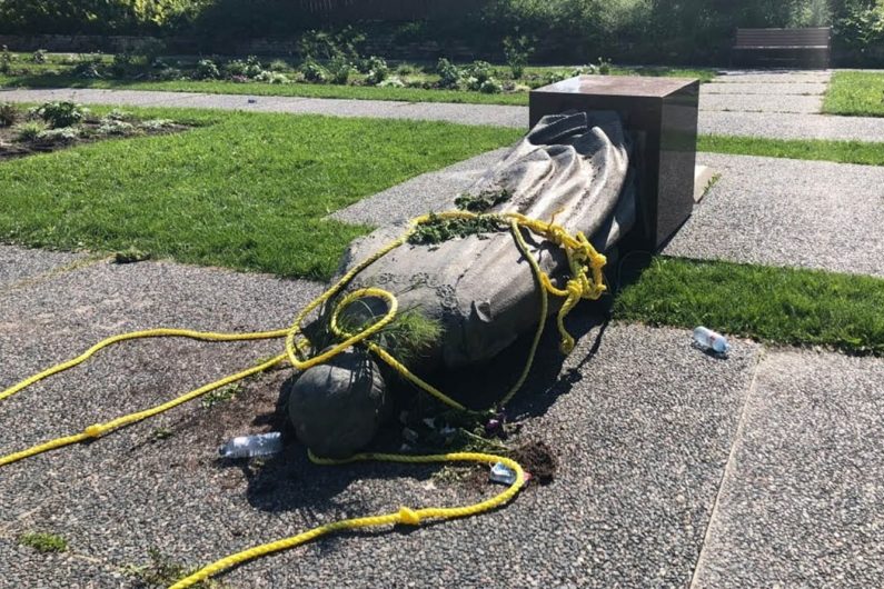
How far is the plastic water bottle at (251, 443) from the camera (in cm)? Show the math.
Edges: (219, 451), (283, 443)
Physical size ≈ 27.1 cm
Size in pixels = √((283 - 219)² + (451 - 443)²) = 64 px
Focal length ≈ 840 px
Depth = focal length · physical size / size in pixels = 840 · 27.1 / 64 = 355.7 cm
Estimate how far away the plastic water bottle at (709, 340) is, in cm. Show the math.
Edges: (692, 333), (729, 348)
Physical size ≈ 21.3 cm
Size in pixels = √((729 - 692)² + (348 - 333)²) = 40 px
Depth = focal length · physical size / size in pixels = 840 · 21.3 / 40 = 447.3 cm
